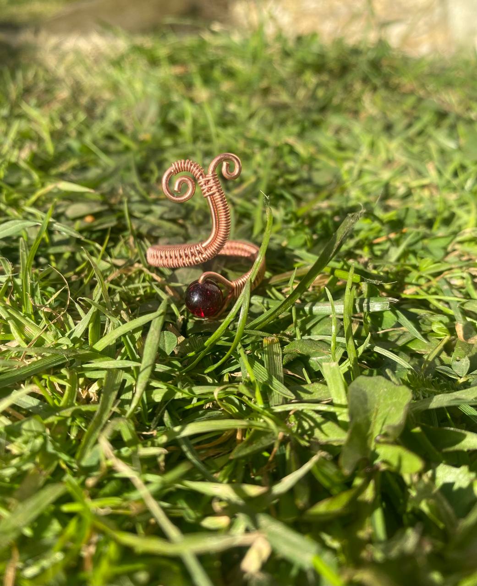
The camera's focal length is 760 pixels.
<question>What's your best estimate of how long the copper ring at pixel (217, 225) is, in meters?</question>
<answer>0.027 m</answer>
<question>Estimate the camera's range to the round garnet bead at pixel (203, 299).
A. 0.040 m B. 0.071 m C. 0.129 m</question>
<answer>C</answer>
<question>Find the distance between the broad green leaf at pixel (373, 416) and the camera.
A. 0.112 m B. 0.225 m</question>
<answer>A</answer>
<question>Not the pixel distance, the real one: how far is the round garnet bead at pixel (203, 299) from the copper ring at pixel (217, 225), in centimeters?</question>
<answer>1.4 cm</answer>
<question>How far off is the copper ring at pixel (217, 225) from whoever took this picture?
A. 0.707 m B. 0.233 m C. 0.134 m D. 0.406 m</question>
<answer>C</answer>
